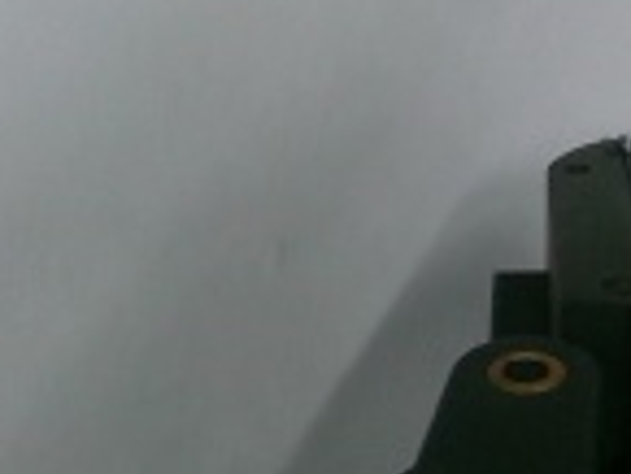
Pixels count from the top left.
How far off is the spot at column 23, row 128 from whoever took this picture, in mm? 131
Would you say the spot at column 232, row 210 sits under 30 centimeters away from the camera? yes
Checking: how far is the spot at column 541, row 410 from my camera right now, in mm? 62
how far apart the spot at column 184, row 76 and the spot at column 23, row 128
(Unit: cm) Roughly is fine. 2
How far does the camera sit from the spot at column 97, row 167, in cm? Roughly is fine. 13
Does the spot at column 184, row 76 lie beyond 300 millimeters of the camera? no
